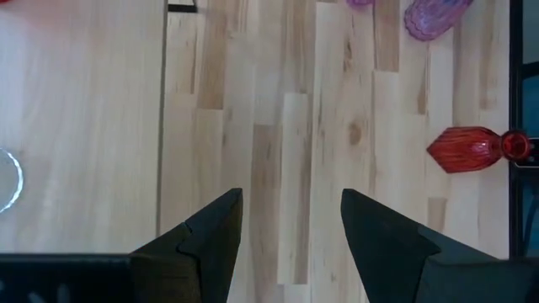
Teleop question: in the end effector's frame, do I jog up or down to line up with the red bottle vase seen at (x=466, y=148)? Down
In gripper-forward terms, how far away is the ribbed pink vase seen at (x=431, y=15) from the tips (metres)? 0.34 m
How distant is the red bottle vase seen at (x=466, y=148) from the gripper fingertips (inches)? 14 in
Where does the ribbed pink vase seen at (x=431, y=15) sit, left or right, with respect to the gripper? Right
